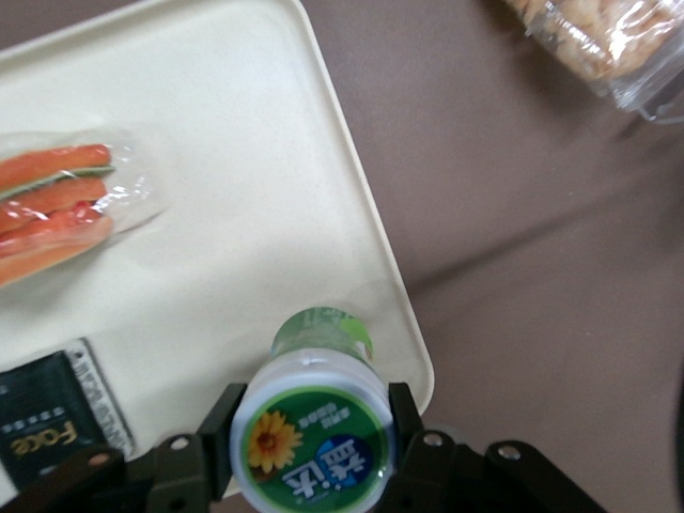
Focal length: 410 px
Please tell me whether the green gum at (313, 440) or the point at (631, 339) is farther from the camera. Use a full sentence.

Between the point at (631, 339) and the green gum at (313, 440), the one that lies farther from the camera is the point at (631, 339).

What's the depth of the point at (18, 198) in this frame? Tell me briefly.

The depth of the point at (18, 198) is 17.4 cm.

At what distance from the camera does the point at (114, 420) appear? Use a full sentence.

The camera is separated from the point at (114, 420) by 23.4 cm.

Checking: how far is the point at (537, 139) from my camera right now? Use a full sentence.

Looking through the camera, the point at (537, 139) is about 23.7 cm away.

